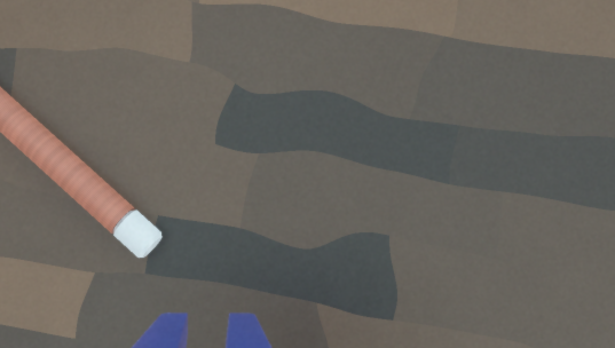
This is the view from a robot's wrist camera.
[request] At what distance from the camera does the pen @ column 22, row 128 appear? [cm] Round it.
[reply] 27 cm
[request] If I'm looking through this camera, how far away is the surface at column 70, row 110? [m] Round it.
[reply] 0.28 m
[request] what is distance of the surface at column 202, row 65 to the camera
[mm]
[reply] 281 mm
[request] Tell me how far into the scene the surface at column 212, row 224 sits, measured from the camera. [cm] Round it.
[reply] 28 cm
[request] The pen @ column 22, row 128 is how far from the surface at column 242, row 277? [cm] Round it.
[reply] 8 cm
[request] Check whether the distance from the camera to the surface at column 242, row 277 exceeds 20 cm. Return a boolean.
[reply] true
